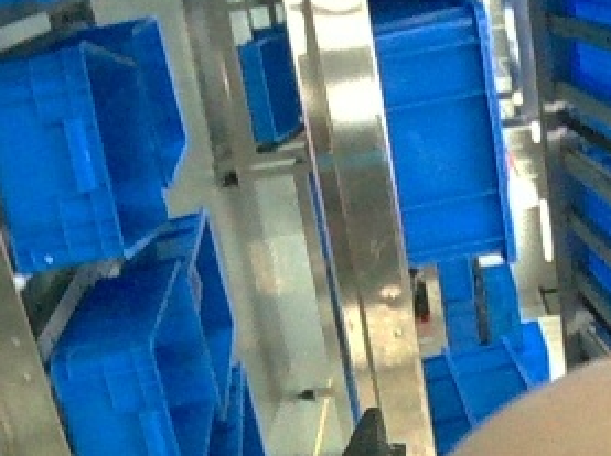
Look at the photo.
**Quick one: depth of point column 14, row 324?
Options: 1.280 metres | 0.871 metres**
1.280 metres

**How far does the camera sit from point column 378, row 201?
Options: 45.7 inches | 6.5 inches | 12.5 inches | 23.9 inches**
45.7 inches

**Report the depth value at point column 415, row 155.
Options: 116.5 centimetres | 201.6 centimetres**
116.5 centimetres

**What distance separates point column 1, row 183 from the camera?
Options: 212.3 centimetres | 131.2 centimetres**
131.2 centimetres

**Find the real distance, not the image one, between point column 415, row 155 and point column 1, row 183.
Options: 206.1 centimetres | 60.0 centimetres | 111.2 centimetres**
60.0 centimetres

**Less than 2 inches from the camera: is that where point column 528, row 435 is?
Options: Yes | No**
No

